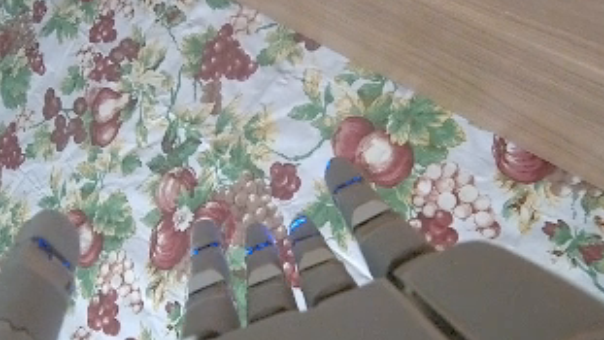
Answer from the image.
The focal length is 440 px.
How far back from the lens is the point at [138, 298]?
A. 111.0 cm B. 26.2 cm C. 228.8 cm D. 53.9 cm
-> D
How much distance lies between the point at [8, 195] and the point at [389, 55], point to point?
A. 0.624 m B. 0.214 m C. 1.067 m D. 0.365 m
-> A
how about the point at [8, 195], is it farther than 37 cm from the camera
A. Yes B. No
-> A
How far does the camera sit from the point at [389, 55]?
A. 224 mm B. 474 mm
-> B
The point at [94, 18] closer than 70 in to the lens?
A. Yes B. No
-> A
